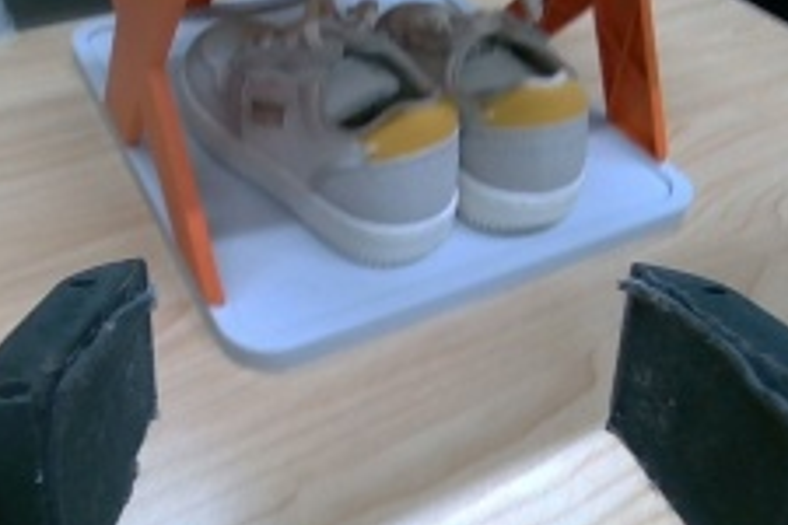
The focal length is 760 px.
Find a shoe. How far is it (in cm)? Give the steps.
Location: (313, 110)
Opposite edges: (269, 190), (403, 56)
Size in the image = sqrt((403 - 269)^2 + (190 - 56)^2) = 190 px
Physical size ≈ 7.9 cm
Distance = focal length * physical size / size in the image = 760 * 7.9 / 190 = 31.6 cm
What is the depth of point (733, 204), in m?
0.371
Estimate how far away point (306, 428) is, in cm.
27.0
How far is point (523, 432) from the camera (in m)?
0.275
